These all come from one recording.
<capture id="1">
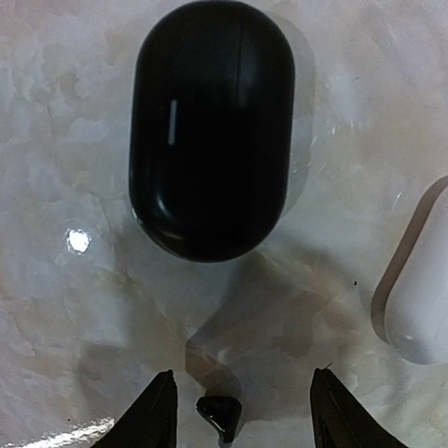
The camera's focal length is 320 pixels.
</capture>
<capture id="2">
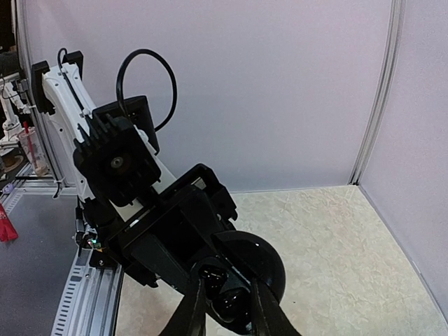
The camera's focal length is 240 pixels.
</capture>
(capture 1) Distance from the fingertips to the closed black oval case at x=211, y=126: 8 cm.
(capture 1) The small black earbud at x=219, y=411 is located 2 cm from the end effector's fingertips.
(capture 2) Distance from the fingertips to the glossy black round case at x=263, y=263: 2 cm.
